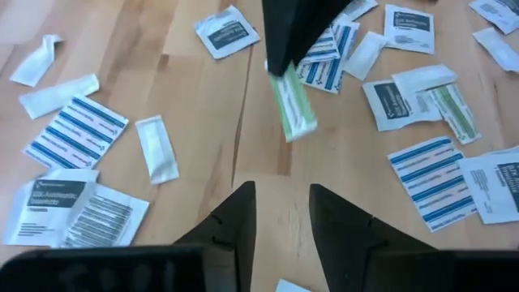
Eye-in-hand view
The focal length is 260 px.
Q: To line the blue-striped strip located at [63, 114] up horizontally with the white packet located at [157, 150] in the image, which way should it slide, right or left?
A: Right
Q: In a list sorted by decreasing x-coordinate, would an object exactly at the image centre come before or after the blue-striped strip?
A: Before
Q: Is the pixel column number of the white packet located at [157, 150] higher than that of the image's centre column?
A: No
